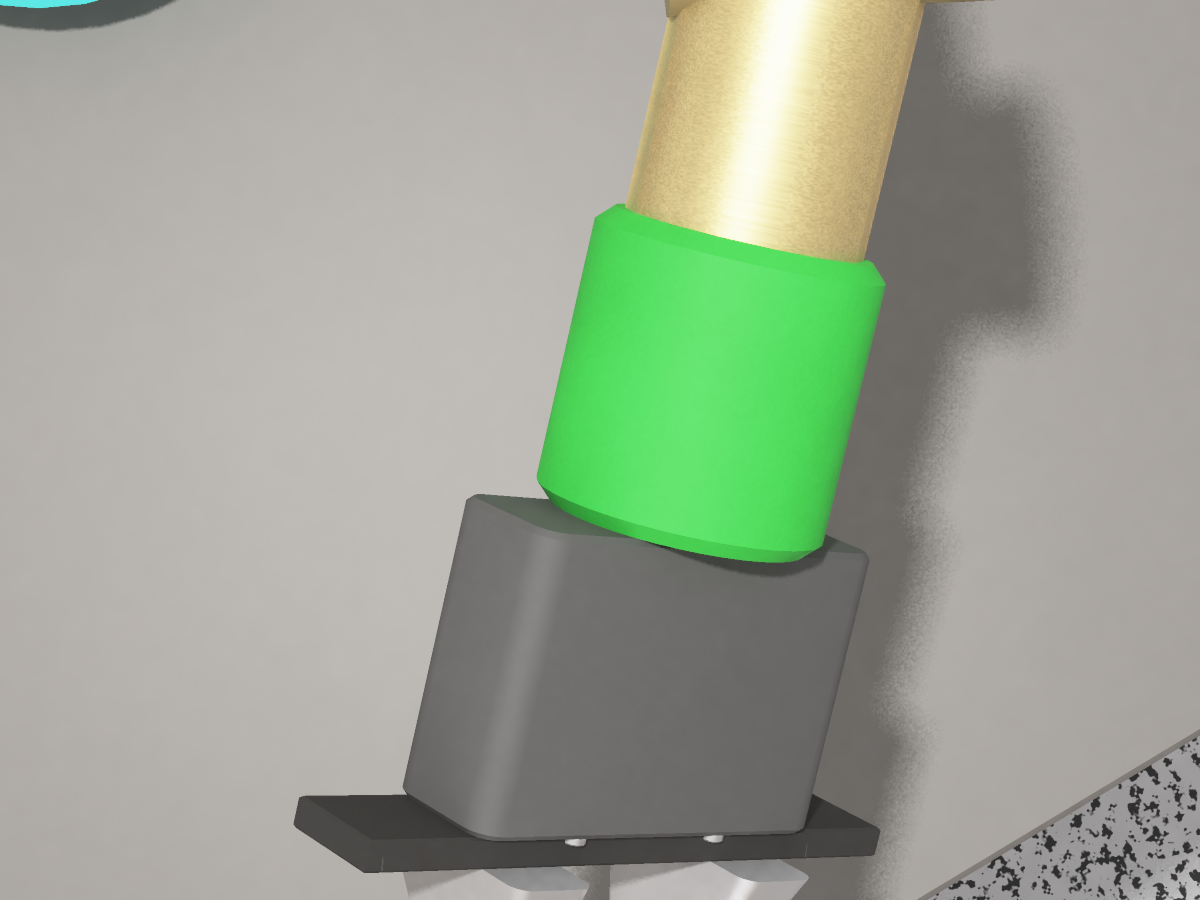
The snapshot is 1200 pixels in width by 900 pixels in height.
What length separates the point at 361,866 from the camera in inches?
18.68

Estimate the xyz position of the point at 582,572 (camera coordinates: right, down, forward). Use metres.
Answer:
(-0.003, 0.021, 0.483)

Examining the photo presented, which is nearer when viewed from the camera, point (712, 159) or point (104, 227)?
point (712, 159)

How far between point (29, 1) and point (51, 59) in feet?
0.120

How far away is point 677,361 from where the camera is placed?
48.3 cm

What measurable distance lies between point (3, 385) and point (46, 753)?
0.375 ft

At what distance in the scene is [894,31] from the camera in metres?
0.486

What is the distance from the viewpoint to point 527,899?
486 mm

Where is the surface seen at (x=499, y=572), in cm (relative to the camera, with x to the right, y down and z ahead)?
(-1.7, 2.1, 48.6)

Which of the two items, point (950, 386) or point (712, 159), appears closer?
point (712, 159)

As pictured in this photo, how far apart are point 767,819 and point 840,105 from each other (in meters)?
0.137

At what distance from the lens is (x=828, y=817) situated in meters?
0.554

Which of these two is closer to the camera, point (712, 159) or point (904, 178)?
point (712, 159)

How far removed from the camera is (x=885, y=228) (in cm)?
87.3

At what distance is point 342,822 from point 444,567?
386 millimetres

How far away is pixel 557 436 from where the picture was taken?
19.73 inches

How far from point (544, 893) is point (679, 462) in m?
0.079

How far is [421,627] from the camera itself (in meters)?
0.863

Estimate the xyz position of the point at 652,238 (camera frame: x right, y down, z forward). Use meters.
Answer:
(0.009, -0.037, 0.485)

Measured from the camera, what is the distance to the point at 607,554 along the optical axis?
1.594 feet

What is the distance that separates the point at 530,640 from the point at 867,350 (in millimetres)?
81
